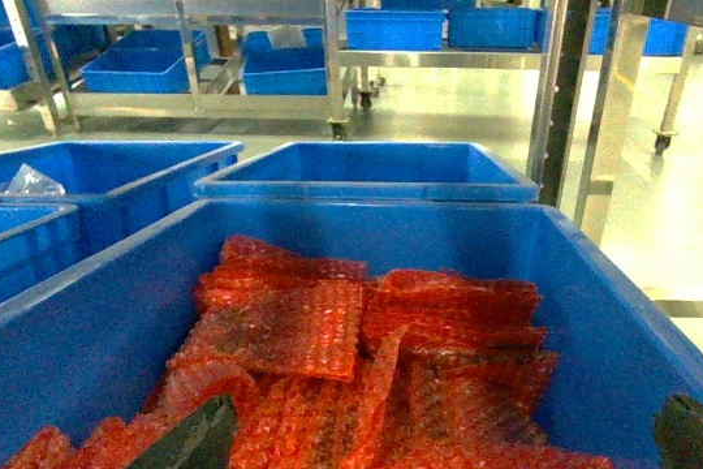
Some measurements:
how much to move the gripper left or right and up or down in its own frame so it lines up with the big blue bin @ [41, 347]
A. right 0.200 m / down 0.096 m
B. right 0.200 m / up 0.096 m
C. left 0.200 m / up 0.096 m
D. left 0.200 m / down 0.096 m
D. left 0.200 m / down 0.096 m
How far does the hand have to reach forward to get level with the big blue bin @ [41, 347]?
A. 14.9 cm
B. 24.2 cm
A. 14.9 cm
